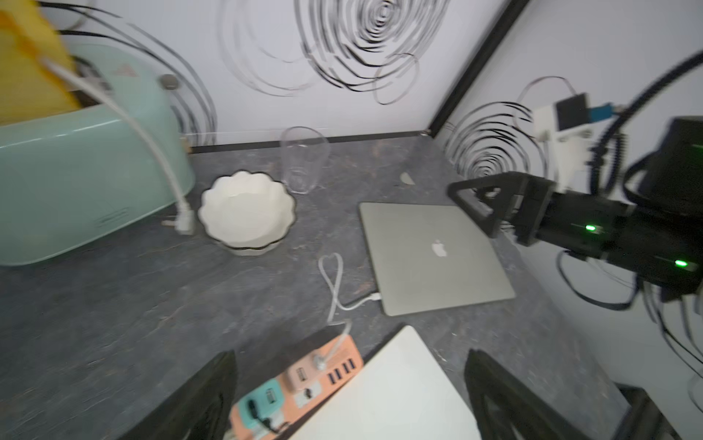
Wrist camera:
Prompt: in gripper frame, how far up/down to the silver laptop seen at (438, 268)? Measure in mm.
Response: Down: 200 millimetres.

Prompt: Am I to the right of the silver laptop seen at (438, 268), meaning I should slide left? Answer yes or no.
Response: No.

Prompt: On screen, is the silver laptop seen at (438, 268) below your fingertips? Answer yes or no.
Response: No.

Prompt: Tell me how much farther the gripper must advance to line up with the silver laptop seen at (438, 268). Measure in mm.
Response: Roughly 324 millimetres.

